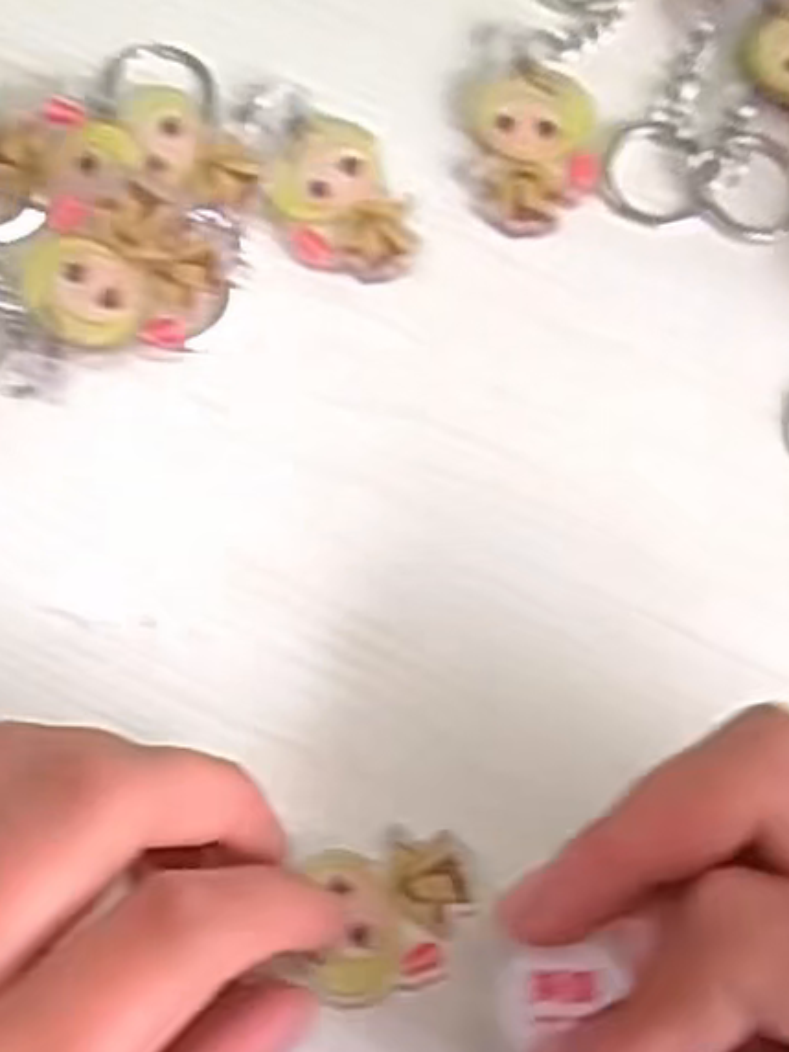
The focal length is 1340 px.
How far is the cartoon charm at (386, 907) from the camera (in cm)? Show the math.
Edges: (390, 829), (390, 998)
True size ≈ 3.1 cm
Size in pixels = 998 − 829 = 169 px
Depth = focal length × true size ÷ size in pixels = 1340 × 3.1 ÷ 169 = 24.6 cm
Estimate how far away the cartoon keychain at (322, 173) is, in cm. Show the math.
Edges: (278, 88), (366, 283)
True size ≈ 4.7 cm
Size in pixels = √((366 − 278)² + (283 − 88)²) = 214 px
Depth = focal length × true size ÷ size in pixels = 1340 × 4.7 ÷ 214 = 29.4 cm
